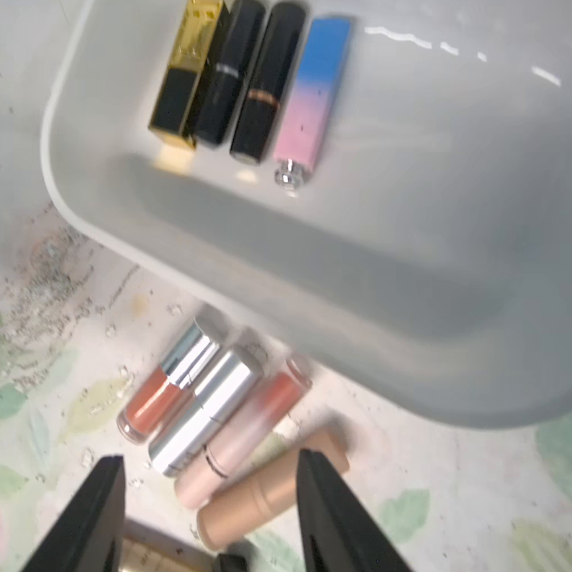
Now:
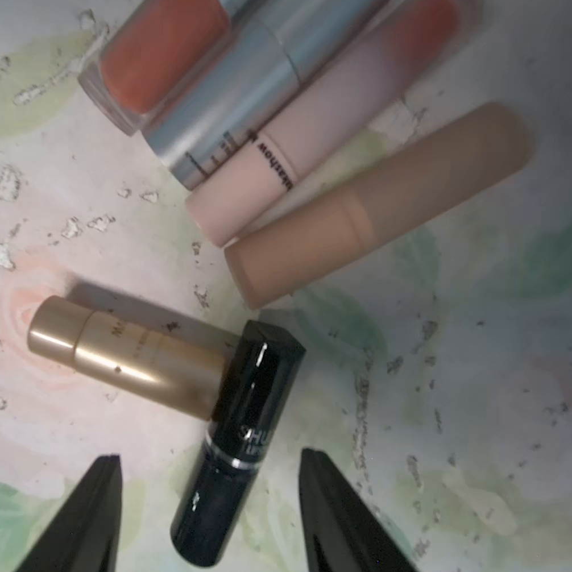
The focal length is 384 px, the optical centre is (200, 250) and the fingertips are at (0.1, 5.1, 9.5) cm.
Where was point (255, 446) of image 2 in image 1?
out of view
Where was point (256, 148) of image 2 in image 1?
[204, 457]
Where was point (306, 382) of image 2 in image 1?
out of view
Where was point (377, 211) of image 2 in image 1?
[269, 498]
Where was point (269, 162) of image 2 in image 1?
[210, 466]
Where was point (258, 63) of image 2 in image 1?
[195, 417]
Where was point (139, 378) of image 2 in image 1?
out of view
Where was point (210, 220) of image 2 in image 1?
[184, 497]
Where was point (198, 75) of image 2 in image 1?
[170, 419]
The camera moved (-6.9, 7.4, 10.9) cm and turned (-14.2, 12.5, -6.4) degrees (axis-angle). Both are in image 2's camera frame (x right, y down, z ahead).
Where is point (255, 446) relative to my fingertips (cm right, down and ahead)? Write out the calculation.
In image 1: out of view, so can't triangulate
Depth ≈ 11.8 cm
Right of the camera ≈ 1.7 cm
Down from the camera ≈ 5.6 cm
Offset = (right, down, depth) − fingertips = (1.7, 5.6, 11.8) − (0.1, 5.1, 9.5) = (1.6, 0.5, 2.3) cm
Between the fingers? no
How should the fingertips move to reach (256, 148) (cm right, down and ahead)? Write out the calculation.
In image 1: (204, 457)
Lens distortion: small, but non-square pixels can throw off triangulation
Depth ≈ 10.8 cm
Right of the camera ≈ 1.6 cm
Down from the camera ≈ -2.7 cm
Offset = (right, down, depth) − fingertips = (1.6, -2.7, 10.8) − (0.1, 5.1, 9.5) = (1.5, -7.8, 1.3) cm
Between the fingers? no
